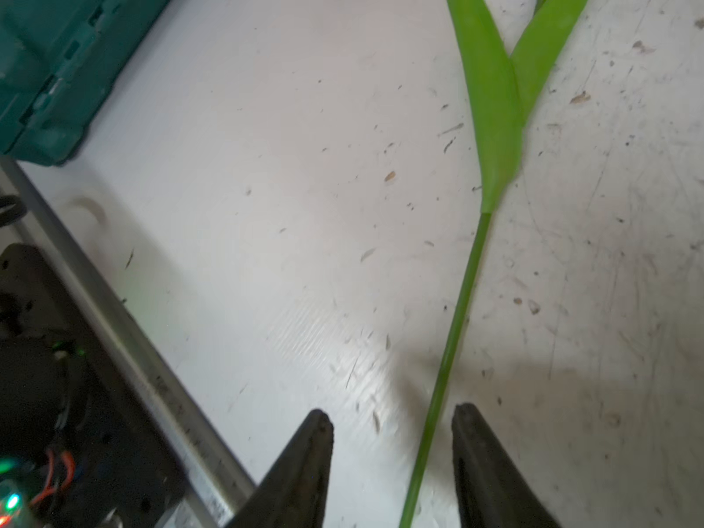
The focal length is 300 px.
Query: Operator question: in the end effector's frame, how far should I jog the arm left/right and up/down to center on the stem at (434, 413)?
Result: You'd move 0.8 inches to the right and 1.1 inches down.
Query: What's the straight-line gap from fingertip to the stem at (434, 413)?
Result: Distance is 1.7 inches.
